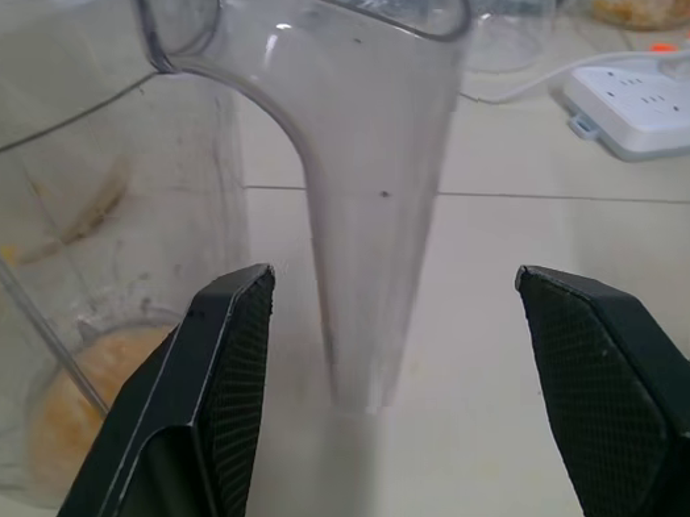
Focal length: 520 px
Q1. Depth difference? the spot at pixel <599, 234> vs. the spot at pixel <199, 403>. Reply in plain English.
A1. 0.226 m more distance.

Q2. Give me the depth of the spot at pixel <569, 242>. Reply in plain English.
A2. About 0.280 m from the camera.

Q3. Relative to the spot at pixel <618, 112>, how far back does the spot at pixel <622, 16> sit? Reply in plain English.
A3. 0.121 m, approximately.

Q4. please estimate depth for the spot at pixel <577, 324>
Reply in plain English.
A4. Close to 0.079 m.

